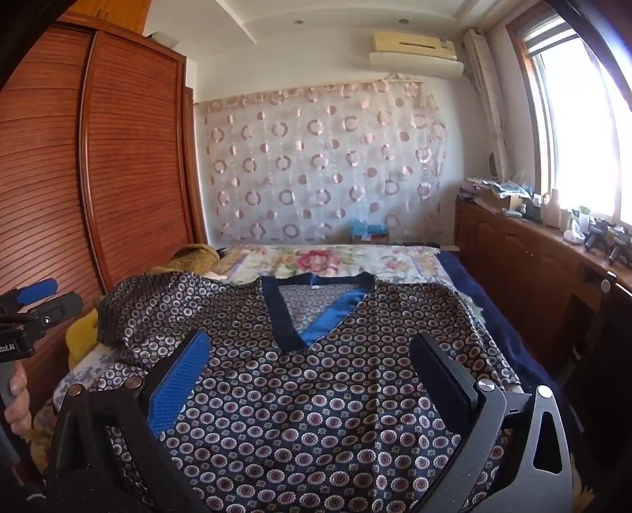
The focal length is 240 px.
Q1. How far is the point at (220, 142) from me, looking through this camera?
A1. 199.3 centimeters

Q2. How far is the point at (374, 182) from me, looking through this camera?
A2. 197.4 centimeters

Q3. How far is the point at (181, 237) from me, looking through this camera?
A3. 124.7 centimeters

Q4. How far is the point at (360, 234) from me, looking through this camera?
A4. 197.4 centimeters

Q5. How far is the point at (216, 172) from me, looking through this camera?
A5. 210.4 centimeters

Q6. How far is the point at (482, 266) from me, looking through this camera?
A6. 150.8 centimeters

